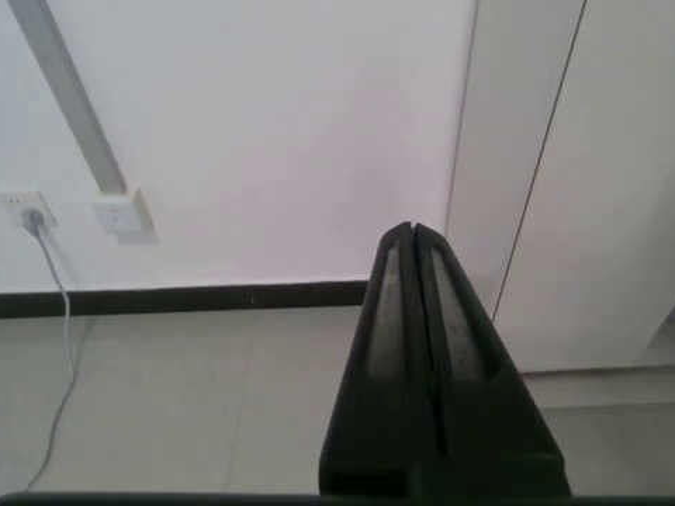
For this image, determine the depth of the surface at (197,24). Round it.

The z-distance from the camera to the surface at (197,24) is 0.51 m.

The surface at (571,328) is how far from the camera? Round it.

Looking through the camera, the surface at (571,328) is about 0.50 m away.

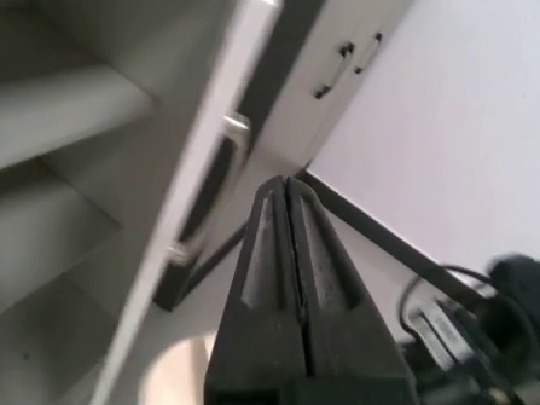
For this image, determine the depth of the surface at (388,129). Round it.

The z-distance from the camera to the surface at (388,129) is 1.23 m.

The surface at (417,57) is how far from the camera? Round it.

Looking through the camera, the surface at (417,57) is about 1.11 m away.

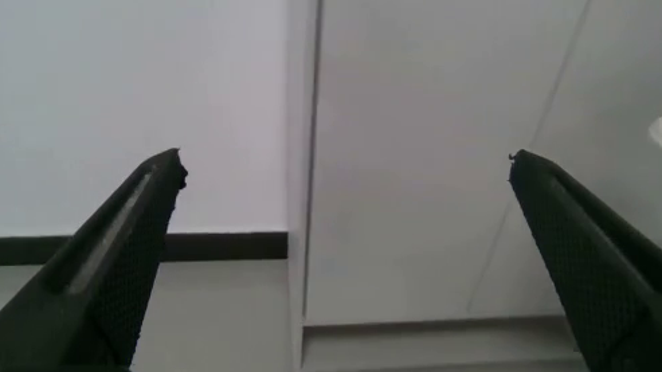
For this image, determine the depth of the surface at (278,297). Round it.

The z-distance from the camera to the surface at (278,297) is 0.67 m.

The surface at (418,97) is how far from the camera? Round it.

Looking through the camera, the surface at (418,97) is about 0.36 m away.

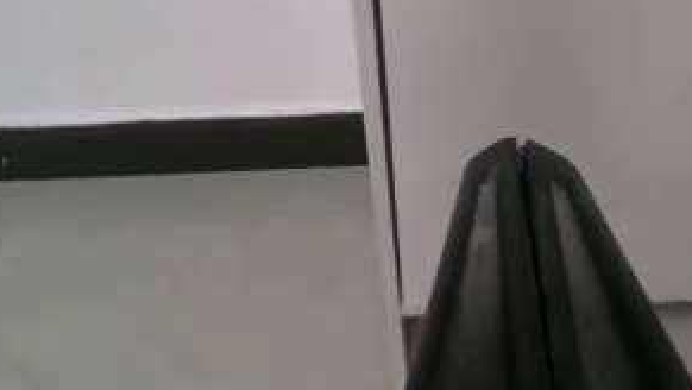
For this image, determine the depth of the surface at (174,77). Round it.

The z-distance from the camera to the surface at (174,77) is 0.59 m.

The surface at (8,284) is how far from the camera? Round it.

Looking through the camera, the surface at (8,284) is about 0.61 m away.

